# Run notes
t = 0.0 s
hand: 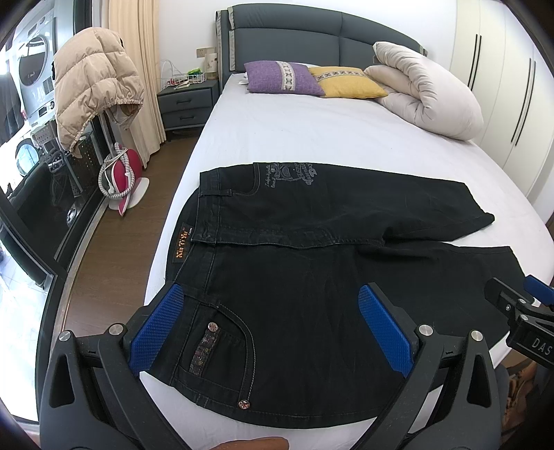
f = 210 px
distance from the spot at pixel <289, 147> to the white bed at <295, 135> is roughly 12.2cm
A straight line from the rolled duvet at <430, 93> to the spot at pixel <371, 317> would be 159.0cm long.
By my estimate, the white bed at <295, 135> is 78.2cm from the camera.
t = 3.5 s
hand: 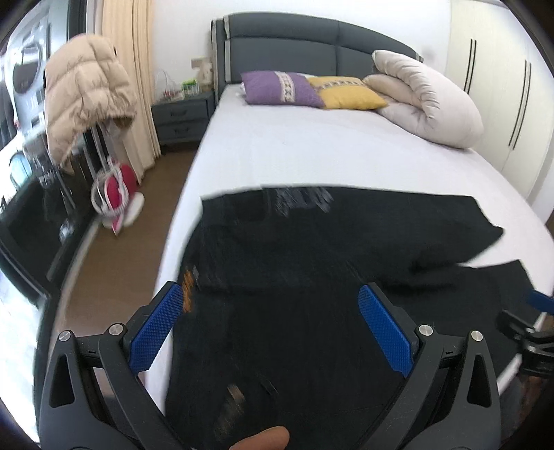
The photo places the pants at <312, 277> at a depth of 34.4cm.
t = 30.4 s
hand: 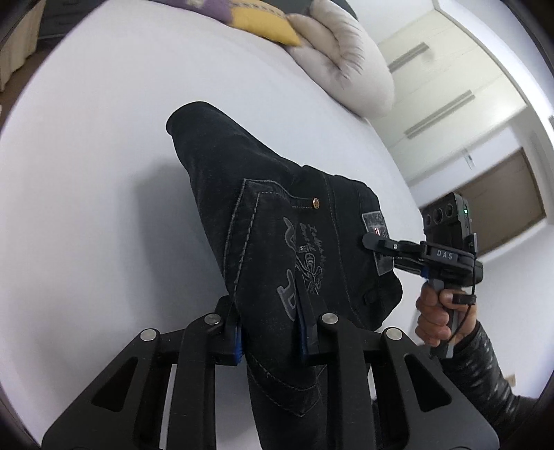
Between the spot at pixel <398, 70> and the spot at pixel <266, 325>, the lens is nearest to the spot at pixel <266, 325>.
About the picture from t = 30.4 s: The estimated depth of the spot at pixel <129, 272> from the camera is 15.4cm.
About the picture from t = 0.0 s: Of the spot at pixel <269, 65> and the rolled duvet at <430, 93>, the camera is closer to the rolled duvet at <430, 93>.
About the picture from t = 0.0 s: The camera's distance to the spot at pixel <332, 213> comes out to 45.5cm.
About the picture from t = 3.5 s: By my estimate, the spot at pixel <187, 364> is 22.1cm from the camera.
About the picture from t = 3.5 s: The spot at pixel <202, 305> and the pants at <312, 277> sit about 18.1cm from each other.
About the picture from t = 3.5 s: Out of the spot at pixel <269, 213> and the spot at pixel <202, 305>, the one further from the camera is the spot at pixel <269, 213>.
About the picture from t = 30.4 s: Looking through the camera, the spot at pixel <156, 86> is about 24.5cm away.
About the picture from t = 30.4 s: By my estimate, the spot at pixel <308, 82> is 81.2cm from the camera.
